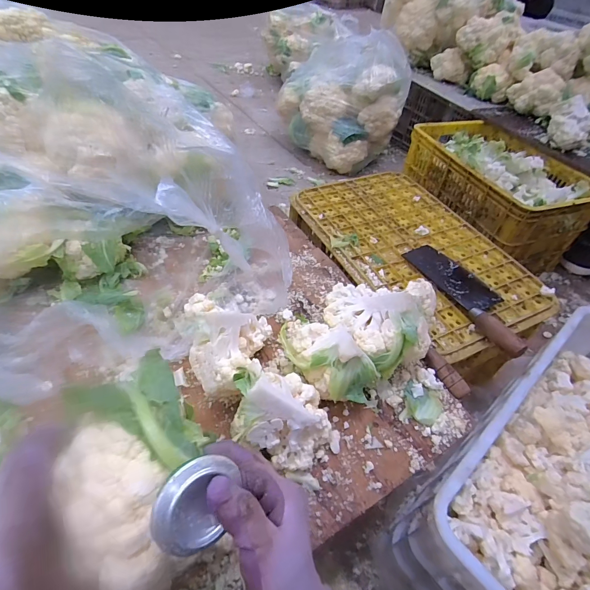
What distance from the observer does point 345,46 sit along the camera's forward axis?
4.904ft

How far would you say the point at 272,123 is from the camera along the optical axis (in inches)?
74.39

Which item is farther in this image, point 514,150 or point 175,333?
point 514,150

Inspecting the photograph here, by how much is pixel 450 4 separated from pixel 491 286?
155.2cm

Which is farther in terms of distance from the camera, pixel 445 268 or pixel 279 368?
pixel 445 268

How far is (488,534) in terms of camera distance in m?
0.426

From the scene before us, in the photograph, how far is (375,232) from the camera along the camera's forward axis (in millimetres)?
764

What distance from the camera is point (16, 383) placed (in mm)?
409

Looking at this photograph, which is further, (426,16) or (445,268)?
(426,16)

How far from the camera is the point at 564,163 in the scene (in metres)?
1.230

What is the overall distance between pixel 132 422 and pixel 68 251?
37.9 cm

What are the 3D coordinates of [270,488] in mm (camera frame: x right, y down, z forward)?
(-18, 141, 258)

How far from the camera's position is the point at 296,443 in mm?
395

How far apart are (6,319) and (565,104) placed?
180.0cm

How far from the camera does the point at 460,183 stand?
3.593 feet

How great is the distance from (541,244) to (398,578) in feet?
3.285

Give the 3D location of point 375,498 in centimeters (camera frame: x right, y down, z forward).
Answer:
(9.3, 23.5, 41.0)

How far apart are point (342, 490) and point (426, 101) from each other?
178.6cm

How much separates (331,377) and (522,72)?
1697 mm

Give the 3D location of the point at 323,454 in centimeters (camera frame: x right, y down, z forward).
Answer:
(3.4, 19.5, 43.3)

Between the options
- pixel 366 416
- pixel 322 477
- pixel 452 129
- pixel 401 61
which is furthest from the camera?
pixel 401 61

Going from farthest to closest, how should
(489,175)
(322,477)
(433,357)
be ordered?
(489,175), (433,357), (322,477)

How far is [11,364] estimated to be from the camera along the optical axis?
0.434 m
